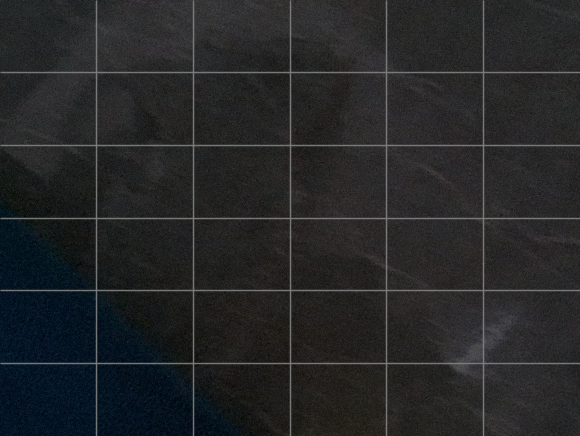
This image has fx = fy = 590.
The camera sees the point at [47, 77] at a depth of 8.0 centimetres.
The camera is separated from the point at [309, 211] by 8.6 centimetres.
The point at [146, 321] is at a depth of 8.6 centimetres.
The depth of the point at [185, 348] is 8.7 centimetres.
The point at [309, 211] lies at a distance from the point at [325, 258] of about 0.8 centimetres.
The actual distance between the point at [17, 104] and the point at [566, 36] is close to 7.6 centimetres.
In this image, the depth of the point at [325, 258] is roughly 8.7 centimetres.
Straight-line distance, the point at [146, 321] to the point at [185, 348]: 0.7 centimetres.
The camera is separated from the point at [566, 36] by 8.5 centimetres.
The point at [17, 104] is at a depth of 8.0 centimetres.
